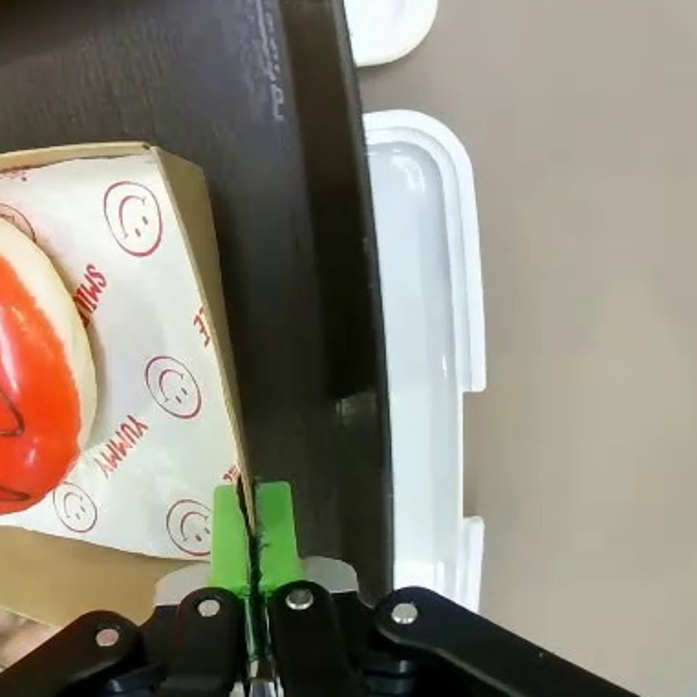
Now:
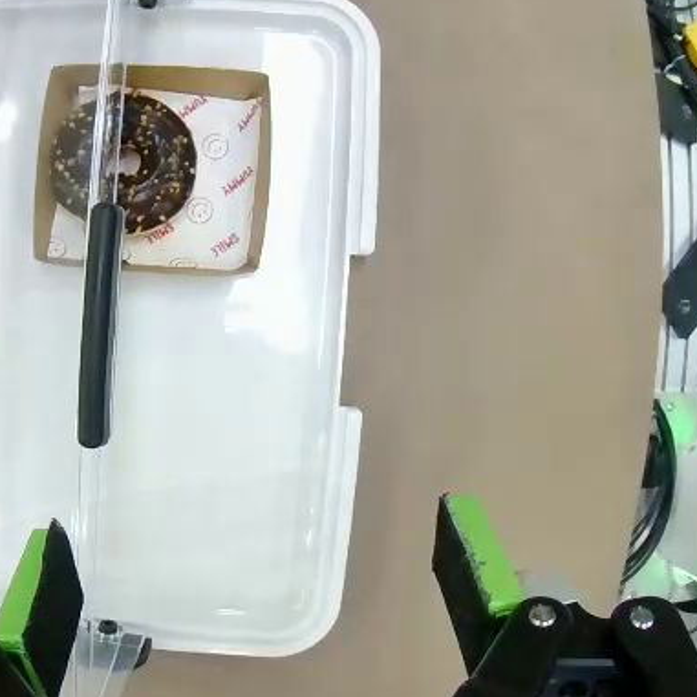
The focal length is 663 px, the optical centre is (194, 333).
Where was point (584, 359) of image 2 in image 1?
[689, 419]
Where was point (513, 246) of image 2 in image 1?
[621, 332]
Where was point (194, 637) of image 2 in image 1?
hidden
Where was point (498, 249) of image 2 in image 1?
[606, 339]
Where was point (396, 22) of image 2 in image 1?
[483, 110]
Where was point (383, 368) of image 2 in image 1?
[500, 466]
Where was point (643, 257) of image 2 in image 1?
out of view
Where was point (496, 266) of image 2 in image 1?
[605, 355]
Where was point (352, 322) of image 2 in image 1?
[468, 434]
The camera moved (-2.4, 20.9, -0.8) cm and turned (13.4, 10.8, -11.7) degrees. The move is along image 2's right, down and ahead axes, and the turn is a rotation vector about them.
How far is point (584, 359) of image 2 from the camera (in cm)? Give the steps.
Same point in image 1: (689, 419)
Lens distortion: too large to triangulate
Estimated depth: about 43.2 cm
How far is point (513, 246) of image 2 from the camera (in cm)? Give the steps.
Same point in image 1: (621, 332)
Lens distortion: too large to triangulate
Estimated depth: about 43.1 cm
